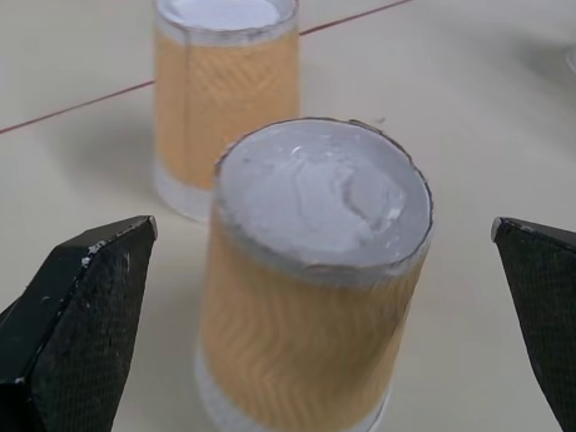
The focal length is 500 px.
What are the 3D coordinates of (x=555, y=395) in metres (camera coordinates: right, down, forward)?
(0.044, 0.029, 0.082)

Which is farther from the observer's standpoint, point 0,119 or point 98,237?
point 0,119

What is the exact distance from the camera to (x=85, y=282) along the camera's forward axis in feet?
0.228

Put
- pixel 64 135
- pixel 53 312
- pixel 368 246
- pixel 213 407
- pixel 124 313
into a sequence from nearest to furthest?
pixel 53 312
pixel 124 313
pixel 368 246
pixel 213 407
pixel 64 135

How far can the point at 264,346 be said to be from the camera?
116 millimetres

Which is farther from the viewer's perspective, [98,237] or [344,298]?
[344,298]

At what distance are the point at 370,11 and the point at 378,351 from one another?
299 millimetres

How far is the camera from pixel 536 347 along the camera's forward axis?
3.50 inches

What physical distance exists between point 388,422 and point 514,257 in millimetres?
82

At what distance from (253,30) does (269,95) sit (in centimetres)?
2.7

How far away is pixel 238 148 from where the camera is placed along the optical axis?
0.121 m

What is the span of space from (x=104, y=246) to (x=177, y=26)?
0.377 feet

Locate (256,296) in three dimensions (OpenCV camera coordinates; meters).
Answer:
(-0.007, 0.017, 0.109)

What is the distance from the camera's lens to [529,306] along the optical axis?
0.299 feet

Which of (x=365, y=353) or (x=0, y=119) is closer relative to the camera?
(x=365, y=353)

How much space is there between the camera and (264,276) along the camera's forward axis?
0.105 m

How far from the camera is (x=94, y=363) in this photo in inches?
2.82

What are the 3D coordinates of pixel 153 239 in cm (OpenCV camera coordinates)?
(-2.7, 0.5, 10.1)

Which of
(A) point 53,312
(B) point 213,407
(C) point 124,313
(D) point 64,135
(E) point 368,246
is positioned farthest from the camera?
(D) point 64,135

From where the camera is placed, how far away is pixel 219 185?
113mm

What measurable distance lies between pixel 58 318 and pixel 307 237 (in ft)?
0.177

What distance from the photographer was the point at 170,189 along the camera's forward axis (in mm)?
209

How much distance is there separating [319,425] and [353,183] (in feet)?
0.217
